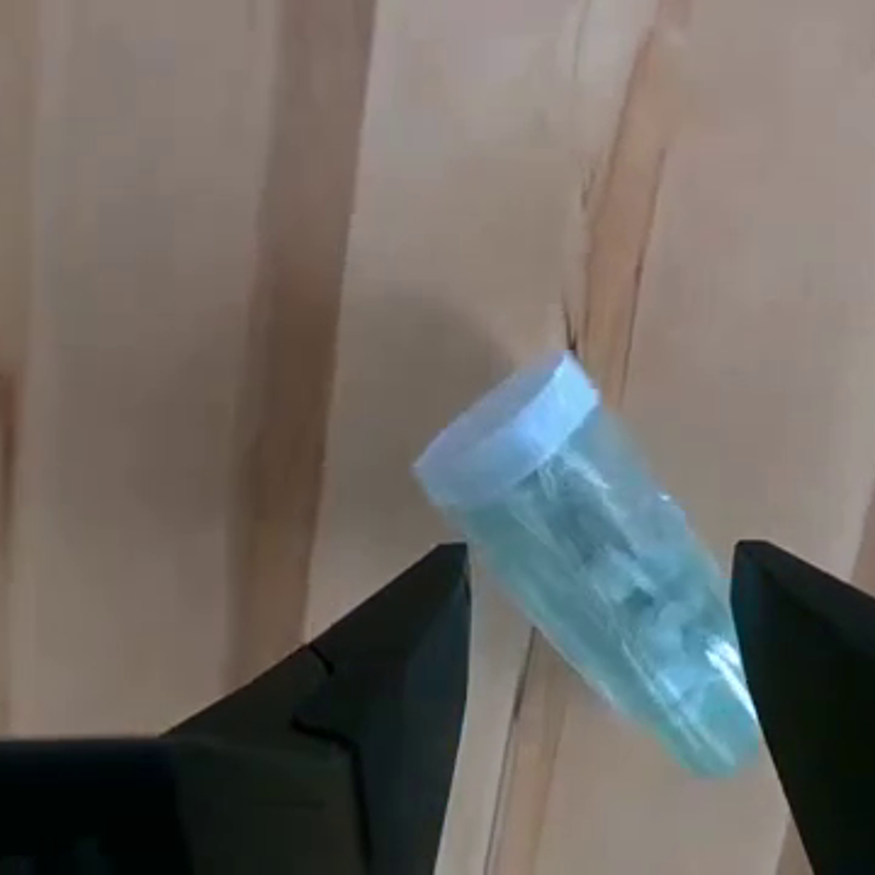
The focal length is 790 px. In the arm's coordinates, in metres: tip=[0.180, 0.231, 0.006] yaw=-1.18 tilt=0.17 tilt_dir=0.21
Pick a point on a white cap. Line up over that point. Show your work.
White cap: at (489, 465)
Spot straight below the gripper: (610, 552)
Offset right in the image ≈ -0.018 m
Offset up in the image ≈ 0.015 m
Image right, in the arm's axes = (cos(yaw), sin(yaw)) = (cos(-1.18), sin(-1.18)) = (0.381, -0.925)
Image up, in the arm's axes = (-sin(yaw), cos(yaw)) = (0.925, 0.381)
Move = offset right * image right + offset up * image up = -0.018 * (0.381, -0.925) + 0.015 * (0.925, 0.381) = (0.007, 0.022) m
Target = tip + move = (0.180, 0.231) + (0.007, 0.022) = (0.187, 0.253) m
Length of the move = sqrt(0.007^2 + 0.022^2) = 0.023 m
Lined up to begin with (within 0.02 m)? 0.023 >= 0.02, so no
